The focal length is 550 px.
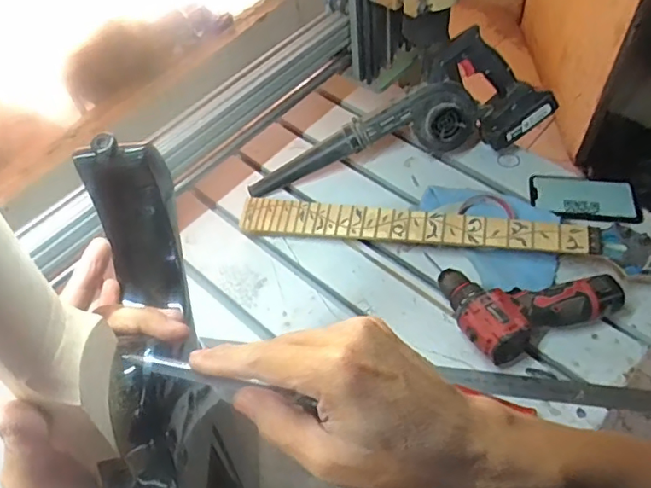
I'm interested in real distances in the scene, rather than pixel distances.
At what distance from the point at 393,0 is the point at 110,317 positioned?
0.551 metres

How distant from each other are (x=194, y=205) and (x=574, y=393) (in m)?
0.605

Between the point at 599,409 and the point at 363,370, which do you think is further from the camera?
the point at 599,409

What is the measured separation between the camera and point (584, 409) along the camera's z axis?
0.651m

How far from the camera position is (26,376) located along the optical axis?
256 millimetres

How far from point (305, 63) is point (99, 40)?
45.8cm

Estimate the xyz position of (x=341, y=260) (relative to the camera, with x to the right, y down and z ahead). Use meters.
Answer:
(0.023, 0.024, 0.791)

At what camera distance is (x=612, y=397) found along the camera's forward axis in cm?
65.7

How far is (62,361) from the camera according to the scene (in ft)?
0.882

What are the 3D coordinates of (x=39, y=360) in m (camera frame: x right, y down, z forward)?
(-0.135, 0.055, 0.258)

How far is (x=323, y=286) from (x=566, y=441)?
491 millimetres

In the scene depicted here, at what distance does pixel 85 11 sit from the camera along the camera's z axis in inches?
62.59

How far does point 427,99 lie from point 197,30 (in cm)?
49.8

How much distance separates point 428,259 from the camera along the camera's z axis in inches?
30.31

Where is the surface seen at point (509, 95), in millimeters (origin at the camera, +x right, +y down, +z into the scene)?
(281, -226, 833)

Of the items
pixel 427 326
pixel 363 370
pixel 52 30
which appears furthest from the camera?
pixel 52 30

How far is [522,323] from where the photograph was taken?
653 millimetres

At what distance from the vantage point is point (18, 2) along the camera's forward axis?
1534 mm

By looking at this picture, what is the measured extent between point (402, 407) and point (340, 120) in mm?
760

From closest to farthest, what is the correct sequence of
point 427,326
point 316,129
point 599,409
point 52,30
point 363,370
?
1. point 363,370
2. point 599,409
3. point 427,326
4. point 316,129
5. point 52,30

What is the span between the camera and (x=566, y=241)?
2.378ft

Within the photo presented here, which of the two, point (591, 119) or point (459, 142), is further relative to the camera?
point (591, 119)

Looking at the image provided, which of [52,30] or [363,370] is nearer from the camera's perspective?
[363,370]
